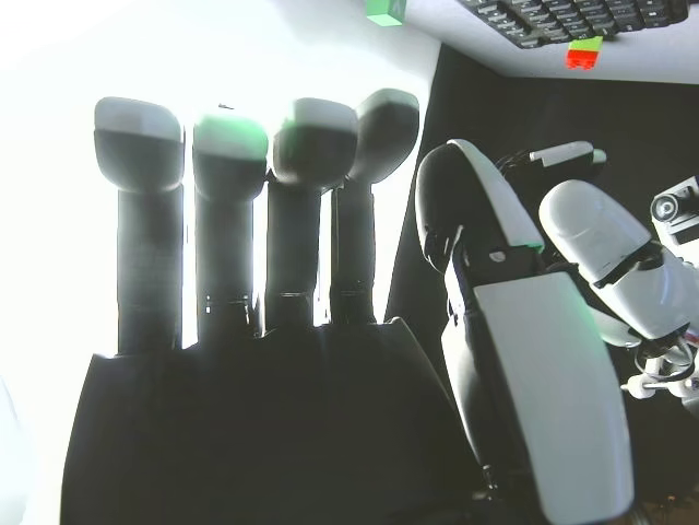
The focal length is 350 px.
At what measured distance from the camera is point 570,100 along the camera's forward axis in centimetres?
53.2

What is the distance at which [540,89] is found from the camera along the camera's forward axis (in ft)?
1.83

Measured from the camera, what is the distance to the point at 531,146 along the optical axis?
0.58 m

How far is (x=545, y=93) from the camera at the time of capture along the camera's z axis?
1.819 feet

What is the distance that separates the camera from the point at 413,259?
613 mm
